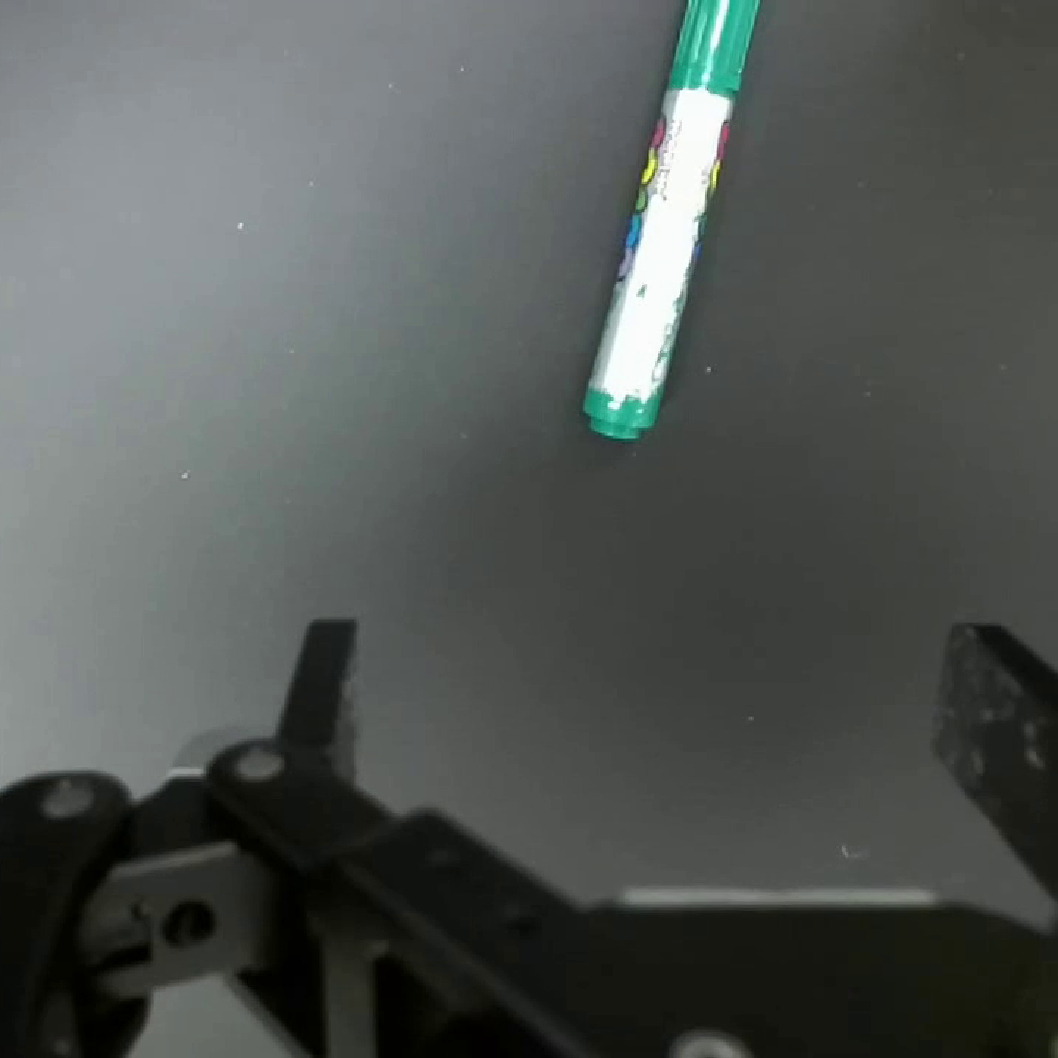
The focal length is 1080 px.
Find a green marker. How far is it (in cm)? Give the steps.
Location: (664, 250)
Edges: (635, 207), (705, 225)
Apparent size = √((705 − 635)² + (225 − 207)²) = 72 px
True size ≈ 1.8 cm
Distance = focal length × true size ÷ apparent size = 1080 × 1.8 ÷ 72 = 27.0 cm
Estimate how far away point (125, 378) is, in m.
0.295
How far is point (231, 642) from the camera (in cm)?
32.2
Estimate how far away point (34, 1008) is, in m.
0.082
